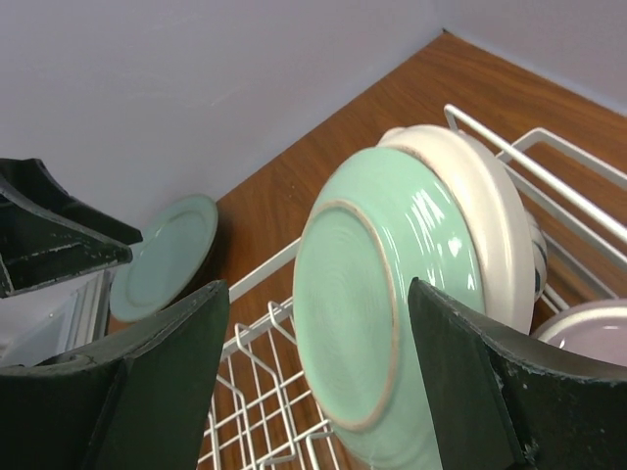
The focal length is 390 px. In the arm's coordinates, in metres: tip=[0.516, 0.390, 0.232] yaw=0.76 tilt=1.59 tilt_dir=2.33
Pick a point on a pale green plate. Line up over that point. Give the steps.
Pale green plate: at (386, 225)
Spot straight below the gripper: (378, 346)
Offset right in the image ≈ 0.022 m
Offset up in the image ≈ 0.045 m
Image right, in the arm's axes = (cos(yaw), sin(yaw)) = (cos(0.76), sin(0.76)) = (0.725, 0.689)
Image up, in the arm's axes = (-sin(yaw), cos(yaw)) = (-0.689, 0.725)
Move = offset right * image right + offset up * image up = 0.022 * (0.725, 0.689) + 0.045 * (-0.689, 0.725) = (-0.015, 0.048) m
Target = tip + move = (0.516, 0.390) + (-0.015, 0.048) = (0.501, 0.438) m
Length of the move = sqrt((-0.015)^2 + 0.048^2) = 0.050 m
Lined up already (within 0.02 m)? 0.050 >= 0.02, so no
